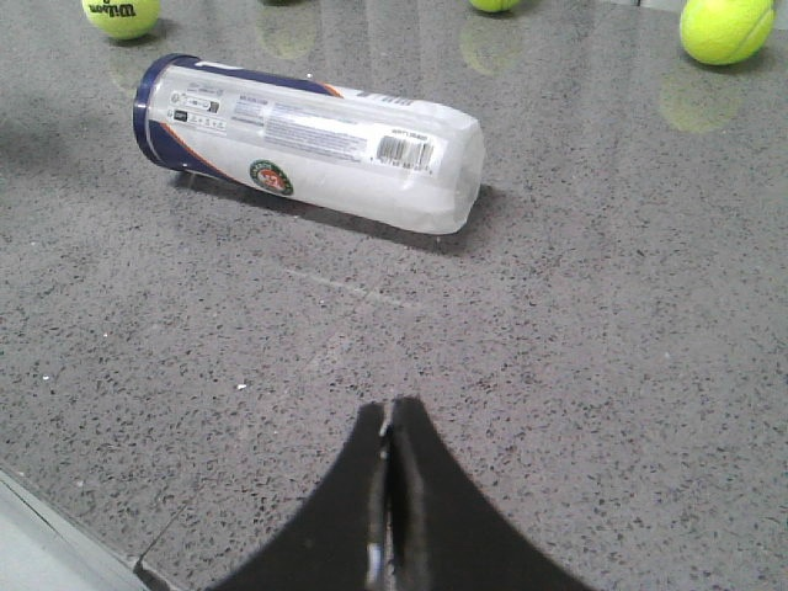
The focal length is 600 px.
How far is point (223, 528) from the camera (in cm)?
25.1
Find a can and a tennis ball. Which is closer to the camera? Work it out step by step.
Can: pixel (395, 160), depth ≈ 33.0 cm
Tennis ball: pixel (723, 31), depth ≈ 47.2 cm
Comparison: 33.0 < 47.2
Closer: can
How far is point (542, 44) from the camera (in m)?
0.55
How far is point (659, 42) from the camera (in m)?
0.54
